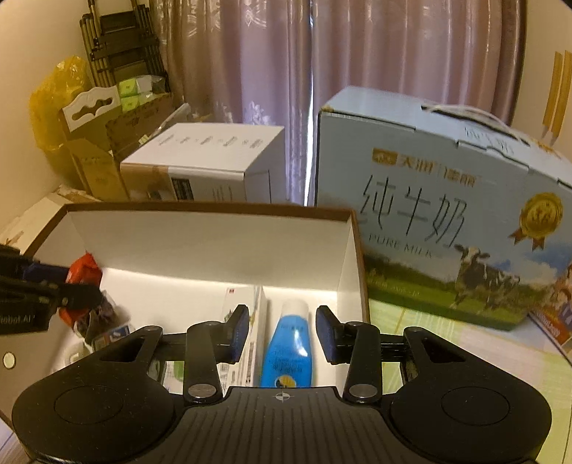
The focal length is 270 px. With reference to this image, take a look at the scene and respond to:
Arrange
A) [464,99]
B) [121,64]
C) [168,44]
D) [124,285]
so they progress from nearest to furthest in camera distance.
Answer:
[124,285], [464,99], [121,64], [168,44]

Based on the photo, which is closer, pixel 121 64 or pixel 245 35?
pixel 245 35

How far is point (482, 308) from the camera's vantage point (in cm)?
24.1

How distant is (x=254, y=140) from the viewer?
1.029 ft

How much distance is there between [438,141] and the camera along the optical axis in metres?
0.168

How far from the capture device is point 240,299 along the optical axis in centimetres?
27.1

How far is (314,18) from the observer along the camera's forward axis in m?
0.874

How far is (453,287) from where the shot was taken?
24.2 cm

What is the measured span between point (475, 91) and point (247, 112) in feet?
3.624

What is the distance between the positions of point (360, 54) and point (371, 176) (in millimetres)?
1031

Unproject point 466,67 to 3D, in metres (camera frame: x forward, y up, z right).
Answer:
(0.736, 0.638, 0.682)

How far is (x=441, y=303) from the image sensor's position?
26.3cm

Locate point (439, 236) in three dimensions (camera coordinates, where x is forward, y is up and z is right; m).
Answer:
(0.215, -0.002, 0.135)

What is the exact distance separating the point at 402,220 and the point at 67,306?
26.7 centimetres

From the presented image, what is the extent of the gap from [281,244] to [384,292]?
129 mm

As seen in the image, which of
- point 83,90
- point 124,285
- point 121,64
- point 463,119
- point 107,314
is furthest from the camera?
point 121,64

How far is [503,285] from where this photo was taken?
212 millimetres

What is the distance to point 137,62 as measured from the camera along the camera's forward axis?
4.175ft

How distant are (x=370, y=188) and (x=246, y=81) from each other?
1294 mm

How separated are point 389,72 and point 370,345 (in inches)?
46.78

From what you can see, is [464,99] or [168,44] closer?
[464,99]

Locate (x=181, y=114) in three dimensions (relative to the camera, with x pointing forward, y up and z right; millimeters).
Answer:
(921, 451, -392)

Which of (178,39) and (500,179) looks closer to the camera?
(500,179)
